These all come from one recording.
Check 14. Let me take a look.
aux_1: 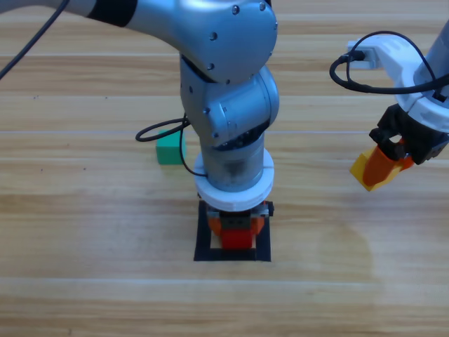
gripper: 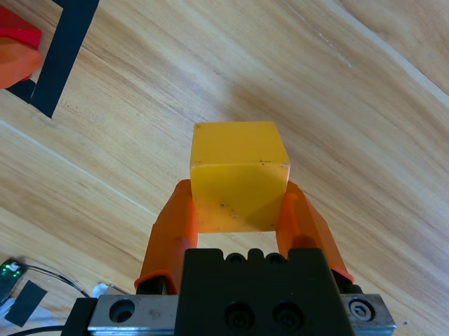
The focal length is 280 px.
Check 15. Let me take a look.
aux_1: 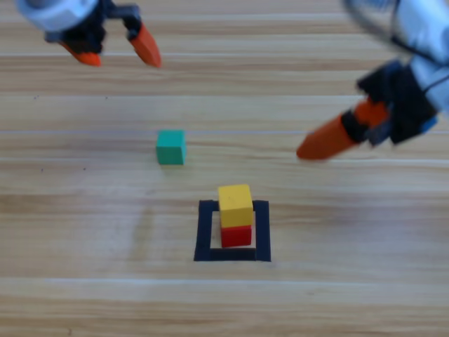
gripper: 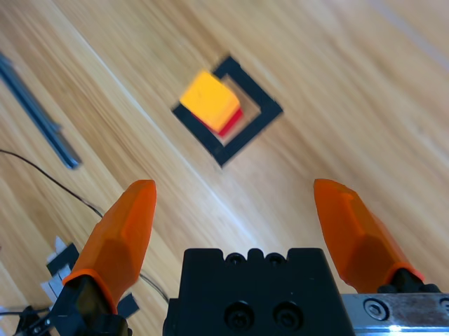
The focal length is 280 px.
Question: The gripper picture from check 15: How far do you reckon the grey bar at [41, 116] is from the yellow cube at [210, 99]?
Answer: About 10.7 inches

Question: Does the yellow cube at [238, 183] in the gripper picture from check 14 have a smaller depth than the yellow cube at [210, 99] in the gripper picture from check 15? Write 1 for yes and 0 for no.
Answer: 1

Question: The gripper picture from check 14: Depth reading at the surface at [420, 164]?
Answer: About 8.5 inches

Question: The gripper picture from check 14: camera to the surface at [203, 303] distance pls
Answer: About 2.6 inches

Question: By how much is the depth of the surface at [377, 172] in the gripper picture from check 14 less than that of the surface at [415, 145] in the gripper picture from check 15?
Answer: 2.9 inches

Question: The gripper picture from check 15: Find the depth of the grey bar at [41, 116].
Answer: About 15.1 inches

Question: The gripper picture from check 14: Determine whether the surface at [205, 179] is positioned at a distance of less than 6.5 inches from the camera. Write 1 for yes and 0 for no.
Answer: 1

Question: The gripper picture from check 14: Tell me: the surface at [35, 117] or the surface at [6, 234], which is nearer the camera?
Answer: The surface at [35, 117]

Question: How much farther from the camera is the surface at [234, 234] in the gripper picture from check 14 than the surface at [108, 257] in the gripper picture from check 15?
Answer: 6.7 inches

